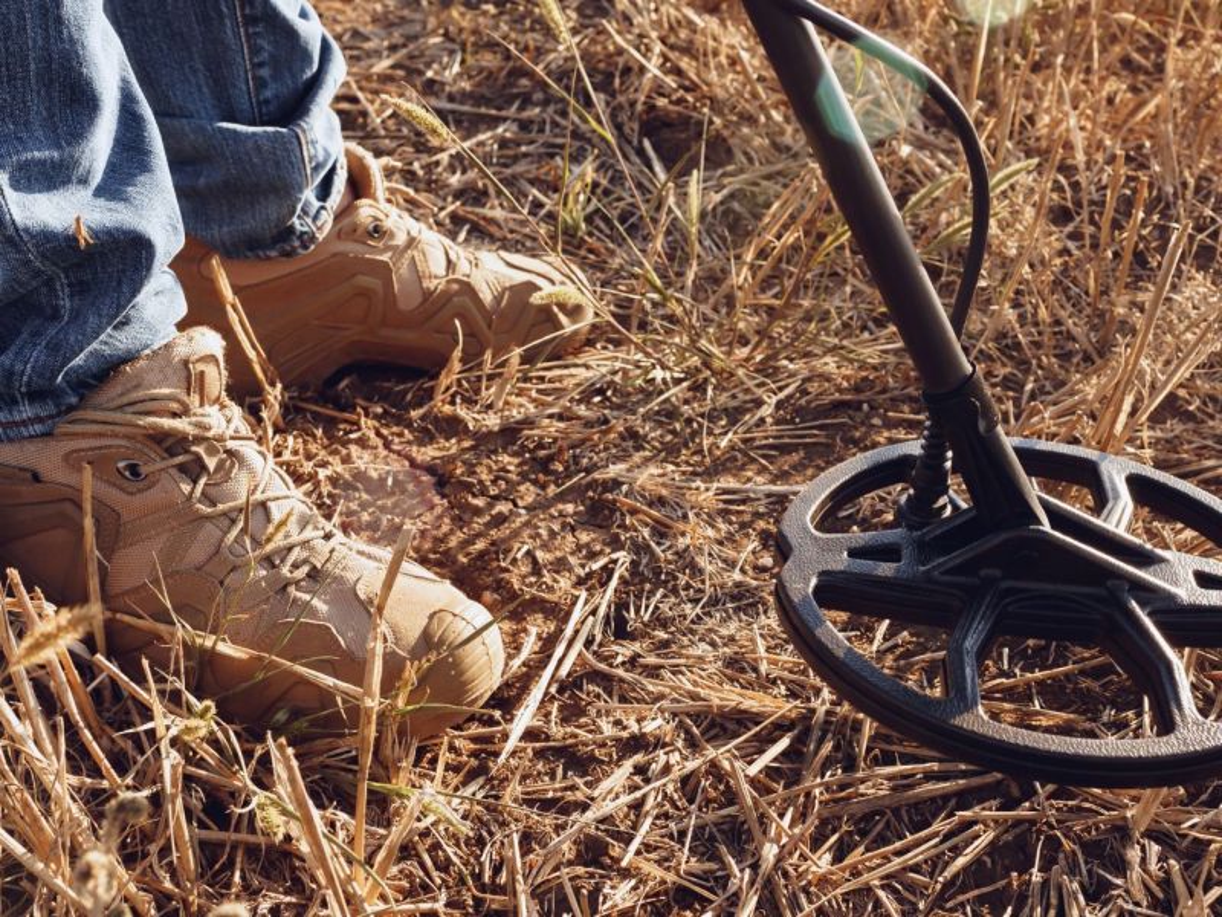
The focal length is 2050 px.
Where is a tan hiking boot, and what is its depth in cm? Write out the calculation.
Location: (385, 295)
Opposite edges: (187, 292), (590, 304)
Size in the image = √((590 − 187)² + (304 − 292)²) = 403 px
True size ≈ 28.5 cm
Distance = focal length × true size / size in the image = 2050 × 28.5 / 403 = 145.0 cm
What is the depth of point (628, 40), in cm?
180.5
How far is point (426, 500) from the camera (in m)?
1.369
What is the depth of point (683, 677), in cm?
124.2
